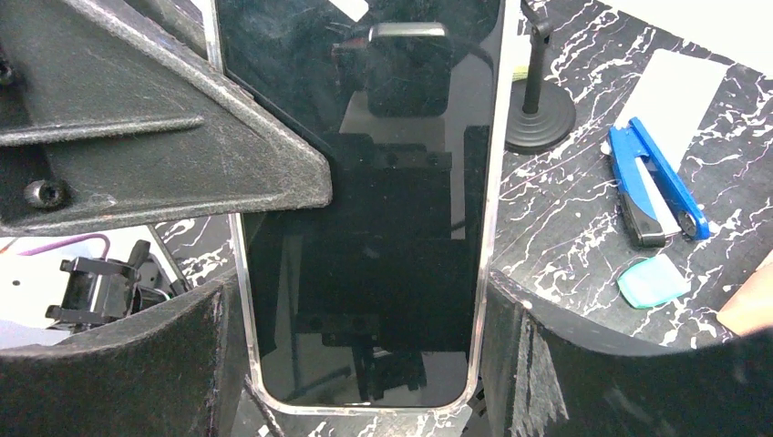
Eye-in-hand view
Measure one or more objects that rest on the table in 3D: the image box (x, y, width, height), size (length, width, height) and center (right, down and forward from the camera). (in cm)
1. turquoise eraser: [617, 254, 73, 55]; [5.5, 4.3, 2.2]; [26.8, 6.8, 40.0] cm
2. blue stapler: [609, 117, 101, 130]; [14.6, 6.6, 3.6]; [27.9, -3.3, 43.4] cm

